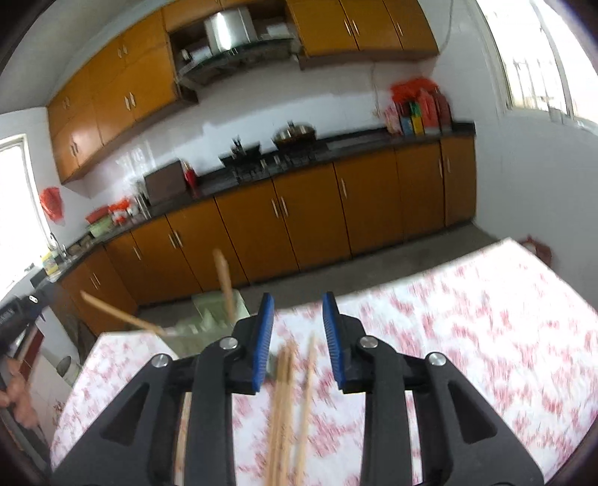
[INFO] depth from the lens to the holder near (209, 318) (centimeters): 31
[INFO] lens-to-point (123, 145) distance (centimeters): 159
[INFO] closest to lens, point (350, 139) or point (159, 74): point (159, 74)
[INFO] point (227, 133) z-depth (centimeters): 167
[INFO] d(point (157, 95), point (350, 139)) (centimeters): 157
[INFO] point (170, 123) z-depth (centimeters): 158
